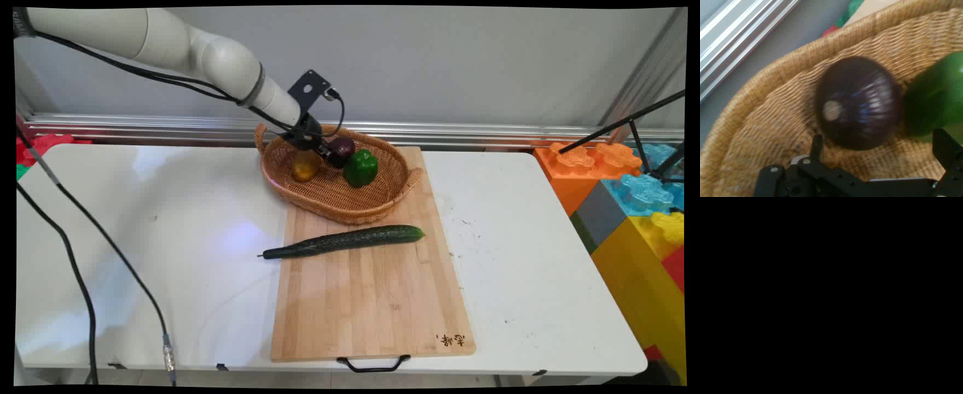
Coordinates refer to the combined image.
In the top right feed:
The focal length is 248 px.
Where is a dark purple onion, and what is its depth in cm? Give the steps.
Pixel: (858, 101)
Endpoints: (851, 149), (864, 57)
Apparent size = √((864 − 851)² + (149 − 57)²) = 93 px
Actual size ≈ 7.5 cm
Depth = focal length × actual size ÷ apparent size = 248 × 7.5 ÷ 93 = 20.0 cm
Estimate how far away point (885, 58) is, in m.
0.252
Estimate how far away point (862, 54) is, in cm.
23.5
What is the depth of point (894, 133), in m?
0.203
